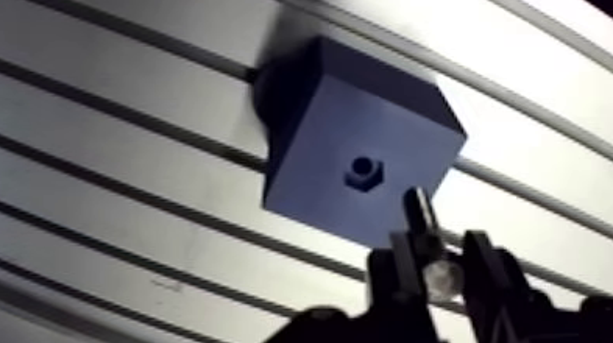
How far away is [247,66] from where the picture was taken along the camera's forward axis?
32.7 cm

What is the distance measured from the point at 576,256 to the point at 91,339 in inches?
14.08

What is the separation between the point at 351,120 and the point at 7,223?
0.852 feet

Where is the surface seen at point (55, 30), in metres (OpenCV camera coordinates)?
(-0.145, -0.082, 0.317)

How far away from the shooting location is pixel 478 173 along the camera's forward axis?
365 millimetres

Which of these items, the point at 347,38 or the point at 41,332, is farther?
the point at 41,332

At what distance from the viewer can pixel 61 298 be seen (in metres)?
0.41

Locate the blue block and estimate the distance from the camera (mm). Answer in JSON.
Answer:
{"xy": [329, 116], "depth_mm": 266}

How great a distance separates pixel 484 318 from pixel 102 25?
0.27 m

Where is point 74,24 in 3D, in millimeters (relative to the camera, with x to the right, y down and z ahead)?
(-132, -84, 316)

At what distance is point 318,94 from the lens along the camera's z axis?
261 mm

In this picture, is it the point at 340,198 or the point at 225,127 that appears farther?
the point at 225,127

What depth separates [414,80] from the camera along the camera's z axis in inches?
12.58

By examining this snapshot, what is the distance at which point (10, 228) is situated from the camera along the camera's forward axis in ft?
1.24

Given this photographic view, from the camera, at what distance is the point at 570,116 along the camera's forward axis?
1.114ft

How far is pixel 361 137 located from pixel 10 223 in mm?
258

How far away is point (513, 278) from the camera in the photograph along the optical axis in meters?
0.15
